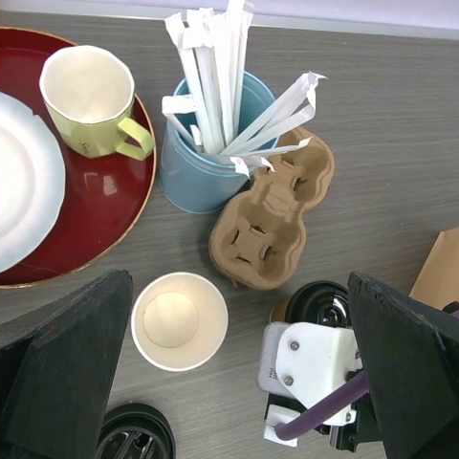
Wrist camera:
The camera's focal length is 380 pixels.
Where is the blue cup left-right relative to the gripper fingers, and how far, in centimeters? Answer in a sentence.
It's 4.4 cm to the left.
how much further does the gripper need to advance to be level with the white plate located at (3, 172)
[centimeters] Tell me briefly.
22.6 cm.
Determine if the end effector, advanced 10 cm along its pointing direction, would still be short of the blue cup. Return a boolean.
True
